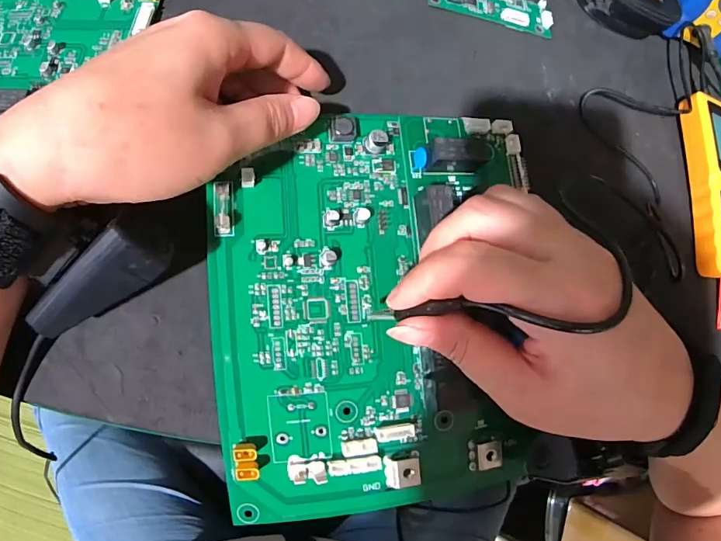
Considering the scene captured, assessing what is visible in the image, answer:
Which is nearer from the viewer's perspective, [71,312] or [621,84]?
[71,312]

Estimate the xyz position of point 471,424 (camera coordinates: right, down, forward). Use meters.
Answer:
(0.057, 0.080, 0.234)

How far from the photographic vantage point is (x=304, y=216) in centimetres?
22.9

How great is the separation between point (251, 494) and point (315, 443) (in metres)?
0.04

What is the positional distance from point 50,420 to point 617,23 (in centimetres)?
78.3

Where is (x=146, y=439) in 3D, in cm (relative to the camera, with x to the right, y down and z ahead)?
(-26.3, 21.4, 52.2)

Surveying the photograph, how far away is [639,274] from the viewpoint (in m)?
0.27

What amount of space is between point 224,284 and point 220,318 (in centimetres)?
1.6

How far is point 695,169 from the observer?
28.9 cm

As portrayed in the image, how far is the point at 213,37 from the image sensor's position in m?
0.15

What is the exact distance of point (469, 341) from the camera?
7.01 inches

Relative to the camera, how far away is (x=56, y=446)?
1.641 ft

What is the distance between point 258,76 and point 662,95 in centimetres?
31.6

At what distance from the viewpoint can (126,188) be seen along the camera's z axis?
14.3cm

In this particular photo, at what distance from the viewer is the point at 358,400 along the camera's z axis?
0.732 feet

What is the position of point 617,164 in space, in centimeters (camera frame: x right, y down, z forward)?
(17.5, -6.9, 28.4)

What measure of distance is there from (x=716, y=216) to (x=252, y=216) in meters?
0.31

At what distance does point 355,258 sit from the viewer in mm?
233

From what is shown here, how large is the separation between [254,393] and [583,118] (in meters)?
0.27
